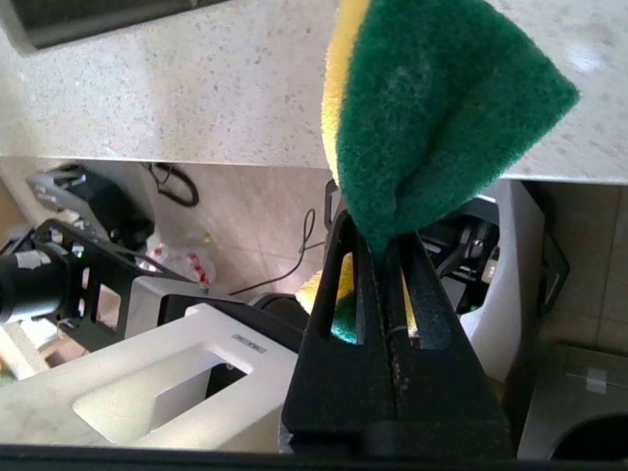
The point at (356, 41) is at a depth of 9.3 centimeters.
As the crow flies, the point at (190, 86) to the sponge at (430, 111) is 23.9 centimeters.
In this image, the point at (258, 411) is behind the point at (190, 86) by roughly 4.9 centimeters.
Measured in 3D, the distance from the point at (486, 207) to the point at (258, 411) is 67.6 centimeters.
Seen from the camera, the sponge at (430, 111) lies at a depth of 9.9 centimeters.
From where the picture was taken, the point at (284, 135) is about 27.2 centimeters away.
